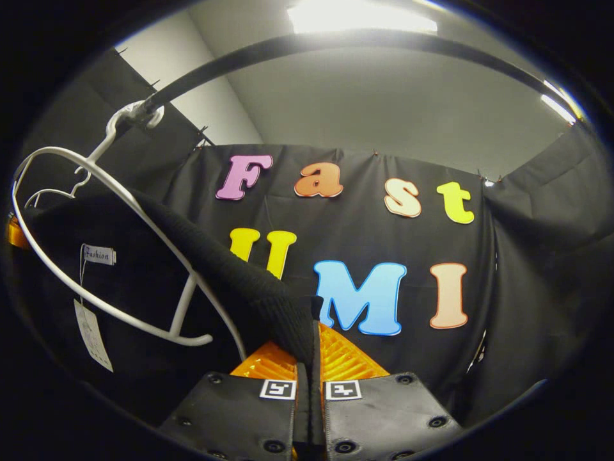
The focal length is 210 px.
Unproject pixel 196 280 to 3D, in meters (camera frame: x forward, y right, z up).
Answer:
(0.134, -0.083, -0.042)

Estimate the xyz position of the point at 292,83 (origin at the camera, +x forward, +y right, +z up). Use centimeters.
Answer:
(150.5, -14.8, 161.1)

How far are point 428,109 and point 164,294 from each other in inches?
91.43

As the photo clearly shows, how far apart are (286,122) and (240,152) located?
132.6cm

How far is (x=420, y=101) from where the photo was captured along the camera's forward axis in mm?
1372

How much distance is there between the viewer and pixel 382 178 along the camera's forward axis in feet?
2.981

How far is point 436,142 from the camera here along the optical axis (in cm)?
178.6

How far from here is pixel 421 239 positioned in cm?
73.1

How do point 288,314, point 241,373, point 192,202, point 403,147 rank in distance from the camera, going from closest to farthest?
point 241,373
point 288,314
point 192,202
point 403,147

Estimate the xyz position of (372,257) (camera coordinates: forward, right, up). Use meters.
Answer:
(0.725, 0.242, -0.113)

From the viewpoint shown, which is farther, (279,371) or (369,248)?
(369,248)

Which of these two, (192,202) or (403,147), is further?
(403,147)

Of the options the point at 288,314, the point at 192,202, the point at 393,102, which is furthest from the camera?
the point at 393,102

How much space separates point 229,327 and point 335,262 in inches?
24.84

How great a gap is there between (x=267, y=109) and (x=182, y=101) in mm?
1008

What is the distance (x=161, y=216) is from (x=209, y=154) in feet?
3.840

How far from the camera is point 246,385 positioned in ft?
0.187

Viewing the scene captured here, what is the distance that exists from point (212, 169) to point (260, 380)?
3.872 ft

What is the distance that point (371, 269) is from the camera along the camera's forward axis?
2.314 feet

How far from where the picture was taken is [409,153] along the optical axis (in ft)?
6.932

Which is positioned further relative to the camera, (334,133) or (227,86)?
(334,133)

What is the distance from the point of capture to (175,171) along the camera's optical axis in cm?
99.8

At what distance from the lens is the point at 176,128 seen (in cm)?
92.5
